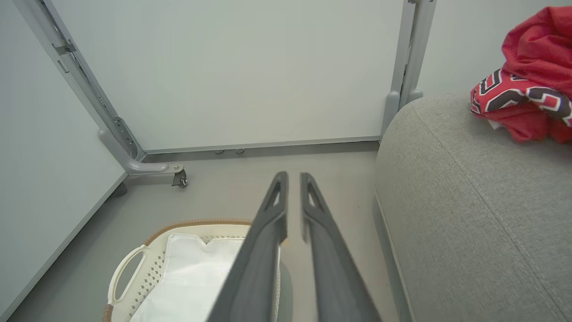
The depth of point 368,36 is 0.608 m.
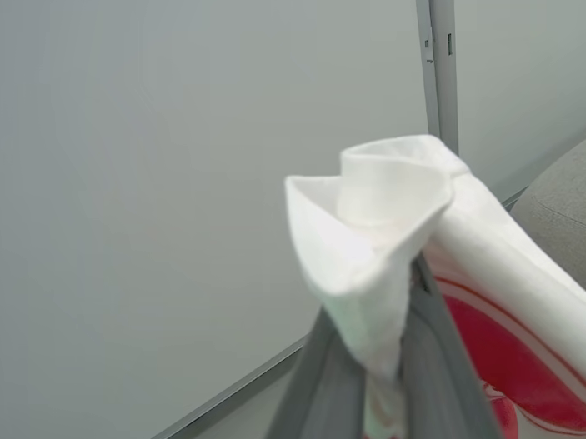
The depth of point 174,273 is 0.634 m.
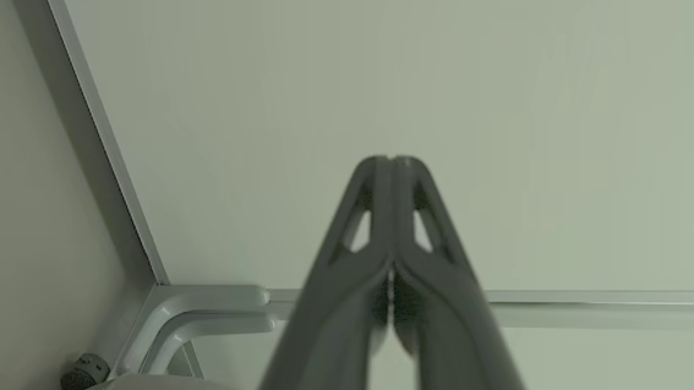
The depth of point 279,231 is 0.928 m.
